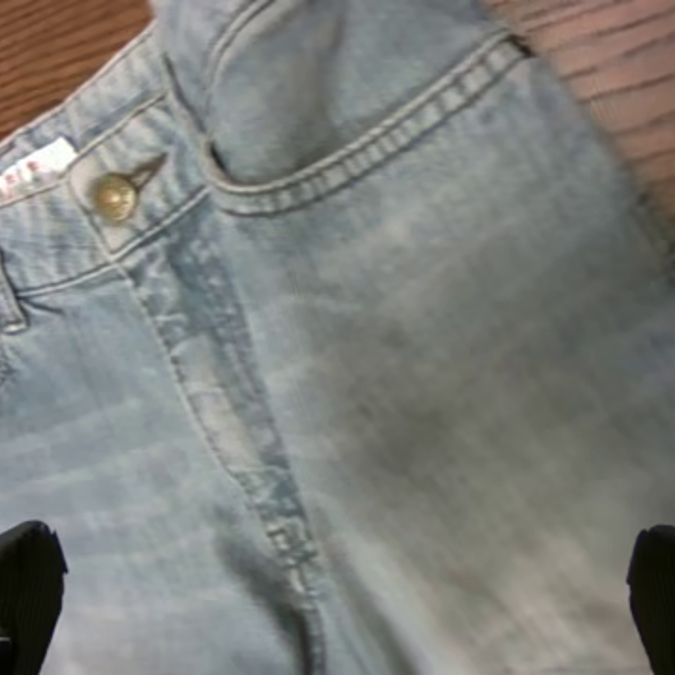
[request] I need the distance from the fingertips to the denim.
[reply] 5.1 in
